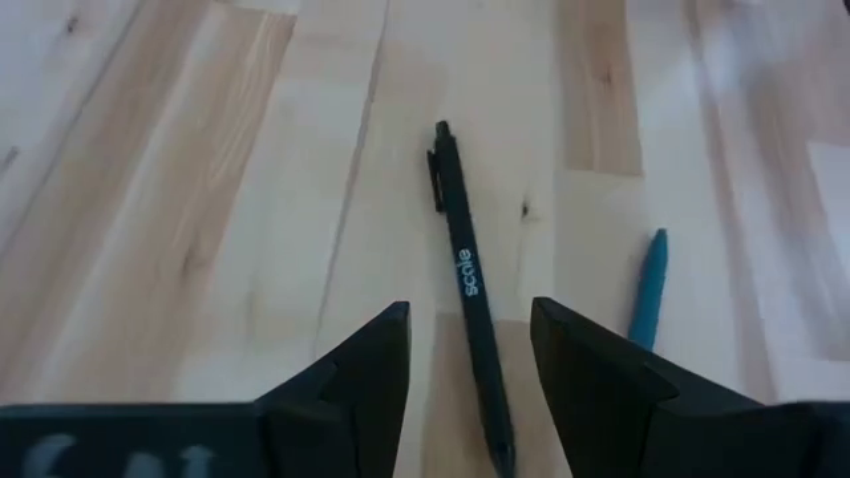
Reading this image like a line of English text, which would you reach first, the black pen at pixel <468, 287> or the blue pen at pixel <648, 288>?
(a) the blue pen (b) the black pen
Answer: (b)
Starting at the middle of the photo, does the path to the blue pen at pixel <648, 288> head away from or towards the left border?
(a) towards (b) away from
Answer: (b)
